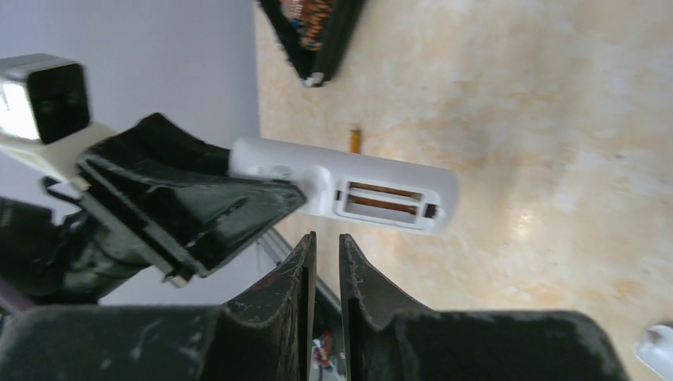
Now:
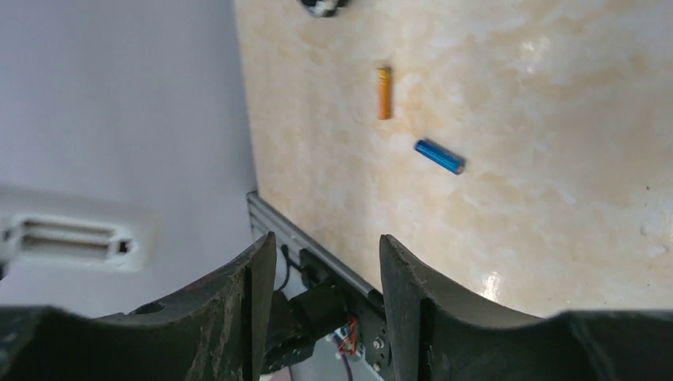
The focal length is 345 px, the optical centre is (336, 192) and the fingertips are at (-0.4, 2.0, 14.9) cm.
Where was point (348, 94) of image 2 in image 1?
[332, 145]
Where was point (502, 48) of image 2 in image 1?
[426, 131]
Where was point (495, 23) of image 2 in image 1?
[421, 112]
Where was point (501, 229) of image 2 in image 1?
[427, 265]
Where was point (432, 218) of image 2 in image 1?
[385, 251]
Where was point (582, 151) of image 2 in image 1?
[471, 211]
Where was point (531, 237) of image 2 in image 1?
[445, 273]
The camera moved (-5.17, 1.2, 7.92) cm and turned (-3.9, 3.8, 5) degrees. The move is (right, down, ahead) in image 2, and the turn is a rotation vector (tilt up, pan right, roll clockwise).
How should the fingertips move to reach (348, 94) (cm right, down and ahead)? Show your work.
Same point in image 1: (332, 145)
Lens distortion: small
Corrected for the turn = (332, 145) rotated by (3.9, -3.8, -5) degrees = (304, 122)
Shift in x = 304 - 348 = -44 px
Pixels from centre = 304 - 336 = -32 px
Depth = (focal length · move right - pixels from centre · move ahead) / shift = (345 · (-5.17) - (-32) · 7.92) / (-44) = (-1783.65 - (-253.44)) / (-44) = -1530.21 / (-44) = 34.8 cm
Right of the camera = (x - centre x) · depth / focal length = (348 - 336) · 34.8 / 345 = 1.2 cm
Down from the camera = (y - centre y) · depth / focal length = (94 - 192) · 34.8 / 345 = -9.9 cm
From the fingertips = (right, down, depth) - fingertips = (1.2, -9.9, 34.8) - (-0.4, 2.0, 14.9) = (1.6, -11.9, 19.9) cm
If I closed now, would that point be between the fingertips? no
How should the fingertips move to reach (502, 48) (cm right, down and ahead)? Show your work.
Same point in image 1: (426, 131)
Lens distortion: small
Corrected for the turn = (426, 131) rotated by (3.9, -3.8, -5) degrees = (396, 101)
Shift in x = 396 - 502 = -106 px
Pixels from centre = 396 - 336 = 60 px
Depth = (focal length · move right - pixels from centre · move ahead) / shift = (345 · (-5.17) - 60 · 7.92) / (-106) = (-1783.65 - 475.2) / (-106) = -2258.85 / (-106) = 21.3 cm
Right of the camera ≈ 10.4 cm
Down from the camera ≈ -9.0 cm
From the fingertips = (right, down, depth) - fingertips = (10.4, -9.0, 21.3) - (-0.4, 2.0, 14.9) = (10.8, -11.0, 6.4) cm
If I closed now, would that point be between the fingertips? no
